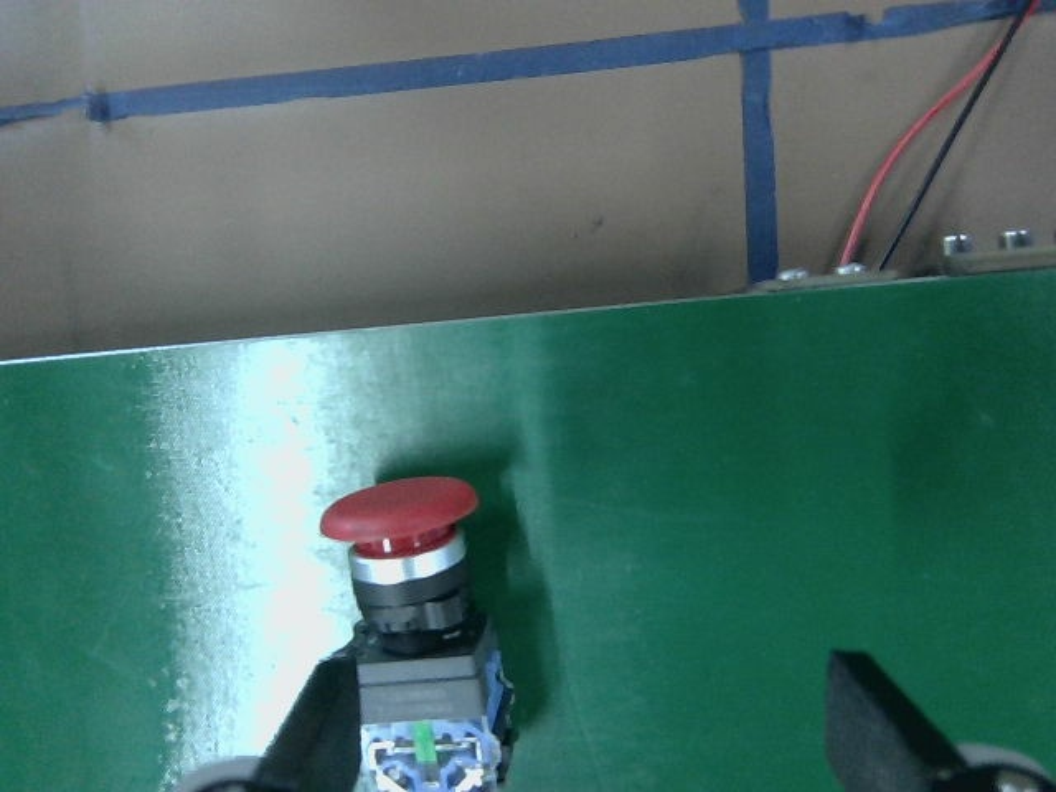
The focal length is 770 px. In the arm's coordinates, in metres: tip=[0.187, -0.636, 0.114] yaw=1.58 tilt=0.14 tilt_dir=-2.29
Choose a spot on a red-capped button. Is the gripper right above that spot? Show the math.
Red-capped button: pixel (408, 515)
Spot straight below the gripper: (594, 604)
Error right in the image ≈ -0.045 m
Error up in the image ≈ 0.028 m
Image right, in the arm's axes = (cos(yaw), sin(yaw)) = (cos(1.58), sin(1.58)) = (-0.009, 1.000)
Image up, in the arm's axes = (-sin(yaw), cos(yaw)) = (-1.000, -0.009)
Move = error right * image right + error up * image up = -0.045 * (-0.009, 1.000) + 0.028 * (-1.000, -0.009) = (-0.028, -0.045) m
Goal = tip + move = (0.187, -0.636) + (-0.028, -0.045) = (0.159, -0.681) m
Distance to move = sqrt((-0.028)^2 + (-0.045)^2) = 0.053 m
Lined up (within 0.02 m)? 0.053 >= 0.02, so no
